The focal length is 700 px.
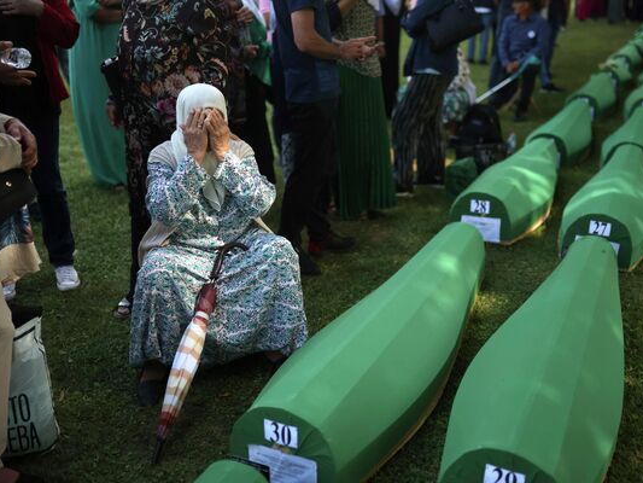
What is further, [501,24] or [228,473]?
[501,24]

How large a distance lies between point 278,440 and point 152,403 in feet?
2.91

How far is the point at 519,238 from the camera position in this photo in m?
4.38

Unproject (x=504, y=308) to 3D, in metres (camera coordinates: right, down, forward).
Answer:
(0.93, 0.34, 3.52)

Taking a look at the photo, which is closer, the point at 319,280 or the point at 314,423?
the point at 314,423

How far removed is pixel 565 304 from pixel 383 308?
2.23ft

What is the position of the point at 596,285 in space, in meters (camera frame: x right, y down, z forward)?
(1.13, 0.18, 2.85)

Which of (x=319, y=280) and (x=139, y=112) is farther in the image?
(x=319, y=280)

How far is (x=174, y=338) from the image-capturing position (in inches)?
111

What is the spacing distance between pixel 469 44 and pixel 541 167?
757cm

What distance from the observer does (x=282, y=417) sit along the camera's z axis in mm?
2104

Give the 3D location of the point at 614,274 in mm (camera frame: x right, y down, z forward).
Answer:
(1322, 150, 3119)

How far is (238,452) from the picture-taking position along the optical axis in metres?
2.26

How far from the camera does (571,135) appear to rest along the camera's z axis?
5826 millimetres

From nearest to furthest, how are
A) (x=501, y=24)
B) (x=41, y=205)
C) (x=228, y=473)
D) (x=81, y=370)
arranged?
1. (x=228, y=473)
2. (x=81, y=370)
3. (x=41, y=205)
4. (x=501, y=24)

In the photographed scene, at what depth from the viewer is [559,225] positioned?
469 cm

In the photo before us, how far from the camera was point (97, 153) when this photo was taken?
5580mm

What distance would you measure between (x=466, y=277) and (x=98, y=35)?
331 cm

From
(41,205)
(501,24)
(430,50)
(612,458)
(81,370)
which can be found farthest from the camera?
(501,24)

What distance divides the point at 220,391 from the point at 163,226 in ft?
2.39

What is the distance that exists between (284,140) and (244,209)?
5.09 ft

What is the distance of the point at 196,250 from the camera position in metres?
2.96

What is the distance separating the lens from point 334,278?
3960mm
